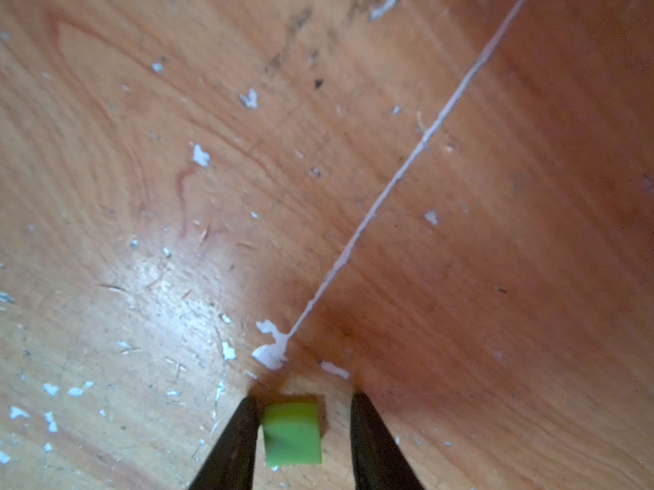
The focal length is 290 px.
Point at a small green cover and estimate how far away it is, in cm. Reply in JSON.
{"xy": [289, 420], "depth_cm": 9.2}
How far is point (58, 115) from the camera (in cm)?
7.3
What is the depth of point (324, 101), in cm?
7.2
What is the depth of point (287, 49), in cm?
6.9
